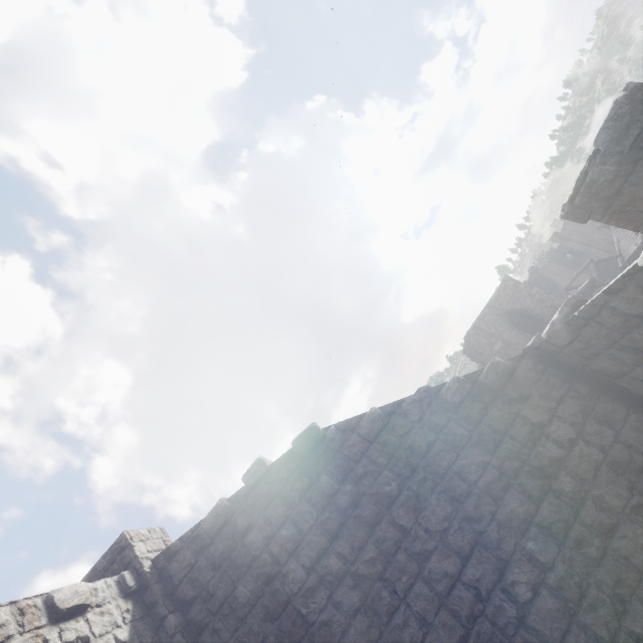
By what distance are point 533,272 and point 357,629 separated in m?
81.9

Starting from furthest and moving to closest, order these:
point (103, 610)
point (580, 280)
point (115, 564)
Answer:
point (580, 280) > point (115, 564) > point (103, 610)

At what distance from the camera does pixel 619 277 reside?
4.34 metres

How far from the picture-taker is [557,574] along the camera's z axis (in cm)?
507

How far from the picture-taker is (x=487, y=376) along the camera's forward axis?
266 inches

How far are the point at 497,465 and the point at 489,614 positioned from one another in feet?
7.30

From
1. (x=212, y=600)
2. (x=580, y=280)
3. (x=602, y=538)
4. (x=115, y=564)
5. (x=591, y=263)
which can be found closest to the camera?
(x=602, y=538)

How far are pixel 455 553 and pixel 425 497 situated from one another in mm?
910

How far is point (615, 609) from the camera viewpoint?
15.5ft

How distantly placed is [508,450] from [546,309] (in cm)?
2203

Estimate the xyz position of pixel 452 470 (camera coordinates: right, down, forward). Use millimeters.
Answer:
(2501, 2846, 6133)

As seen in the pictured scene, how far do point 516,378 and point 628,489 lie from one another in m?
2.35

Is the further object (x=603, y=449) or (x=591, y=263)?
(x=591, y=263)

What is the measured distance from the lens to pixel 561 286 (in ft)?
211

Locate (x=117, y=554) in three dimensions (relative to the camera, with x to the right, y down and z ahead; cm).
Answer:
(-433, 493, 681)

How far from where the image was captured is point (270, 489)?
6844 mm

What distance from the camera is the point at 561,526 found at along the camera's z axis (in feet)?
17.5

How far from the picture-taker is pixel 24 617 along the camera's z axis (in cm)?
464

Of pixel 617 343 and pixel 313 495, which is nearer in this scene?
pixel 617 343

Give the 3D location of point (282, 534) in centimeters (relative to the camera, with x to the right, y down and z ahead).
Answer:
(-77, 422, 636)

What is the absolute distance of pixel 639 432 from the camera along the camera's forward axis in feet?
18.8

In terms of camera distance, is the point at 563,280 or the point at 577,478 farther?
the point at 563,280

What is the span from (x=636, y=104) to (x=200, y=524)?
9101mm
